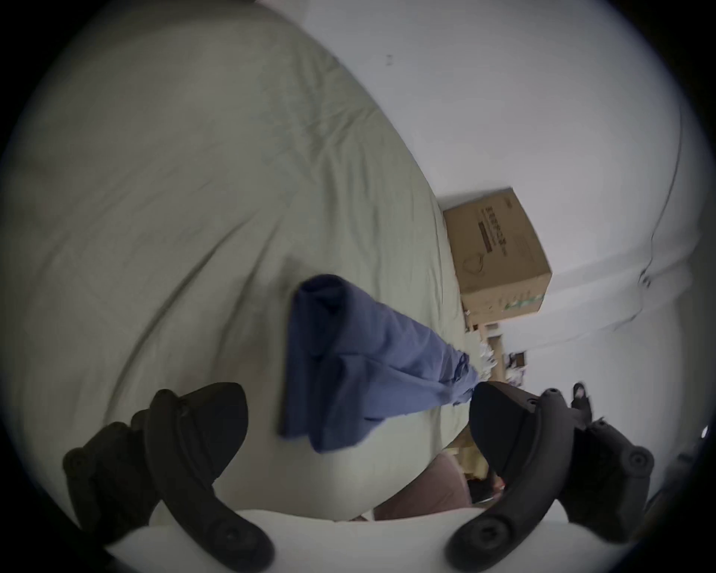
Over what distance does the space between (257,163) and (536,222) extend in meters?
1.76

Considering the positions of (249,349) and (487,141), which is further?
(487,141)

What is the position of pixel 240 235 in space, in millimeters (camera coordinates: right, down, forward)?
(-89, -39, 142)

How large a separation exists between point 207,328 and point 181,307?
0.070 ft

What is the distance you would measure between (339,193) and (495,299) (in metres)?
1.05

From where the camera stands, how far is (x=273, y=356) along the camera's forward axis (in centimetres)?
14.3

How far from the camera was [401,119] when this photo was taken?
75.9 centimetres

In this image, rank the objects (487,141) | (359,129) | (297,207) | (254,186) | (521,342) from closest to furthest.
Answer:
(254,186)
(297,207)
(359,129)
(487,141)
(521,342)

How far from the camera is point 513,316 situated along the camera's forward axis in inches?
44.94

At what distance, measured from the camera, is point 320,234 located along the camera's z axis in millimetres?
216

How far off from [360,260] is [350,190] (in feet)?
0.37

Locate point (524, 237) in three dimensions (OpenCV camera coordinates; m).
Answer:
(0.860, -0.257, 0.857)

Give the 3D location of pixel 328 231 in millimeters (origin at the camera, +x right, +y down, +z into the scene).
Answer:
(-33, -63, 229)

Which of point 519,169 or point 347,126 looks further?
point 519,169

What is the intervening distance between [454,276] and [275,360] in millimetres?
975

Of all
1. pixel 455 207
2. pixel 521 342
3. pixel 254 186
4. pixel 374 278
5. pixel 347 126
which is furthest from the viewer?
pixel 521 342

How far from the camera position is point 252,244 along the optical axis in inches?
5.88

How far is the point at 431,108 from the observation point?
0.69m

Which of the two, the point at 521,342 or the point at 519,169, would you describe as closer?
the point at 519,169

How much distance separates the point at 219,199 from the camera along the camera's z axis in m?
0.13

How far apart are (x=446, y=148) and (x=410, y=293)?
93.2cm

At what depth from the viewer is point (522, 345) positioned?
7.937 feet

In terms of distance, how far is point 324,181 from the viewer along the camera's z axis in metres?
0.24
